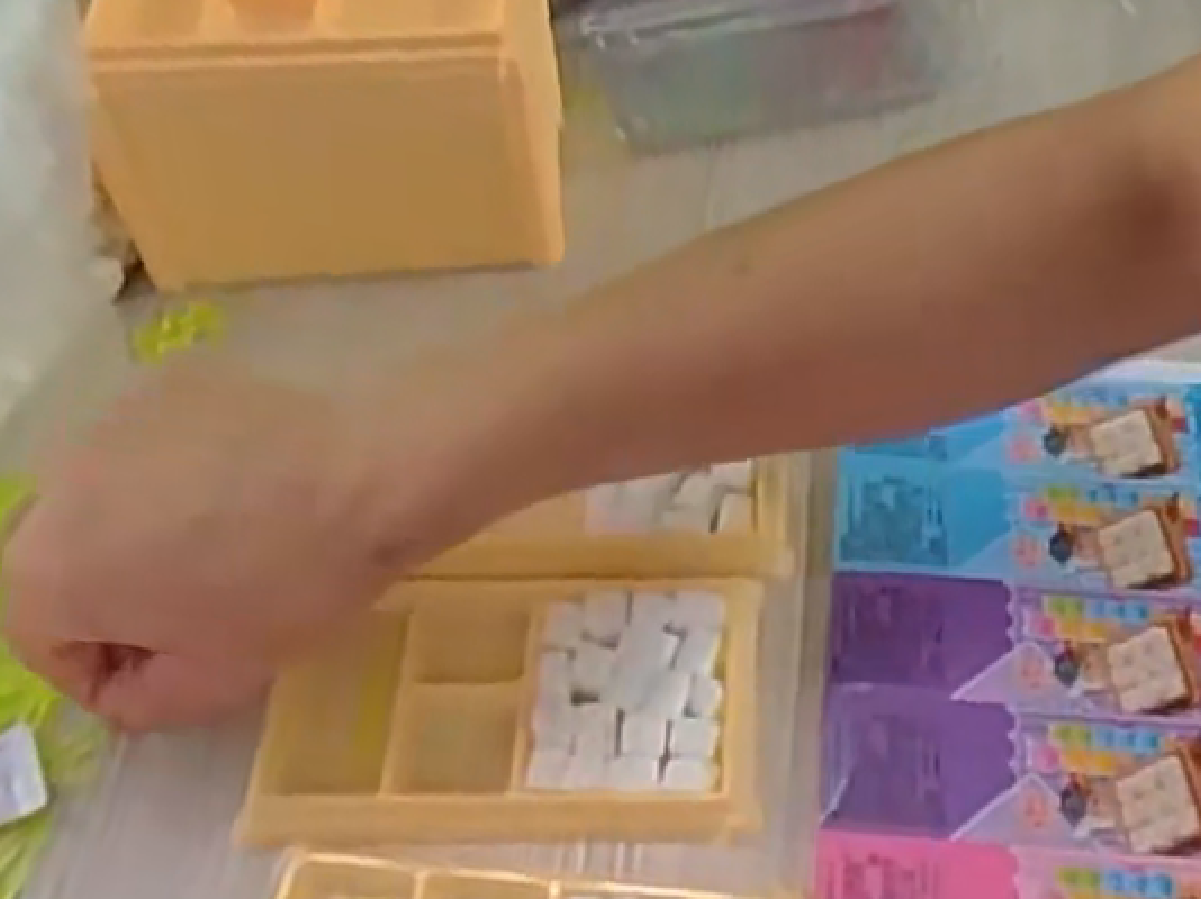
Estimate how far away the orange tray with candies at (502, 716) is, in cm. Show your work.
Endpoints: (262, 722), (756, 722)
Physical size ≈ 13.6 cm
Apparent size = 756 − 262 = 494 px
Focal length ≈ 1430 px
Depth = focal length × physical size ÷ apparent size = 1430 × 13.6 ÷ 494 = 39.4 cm
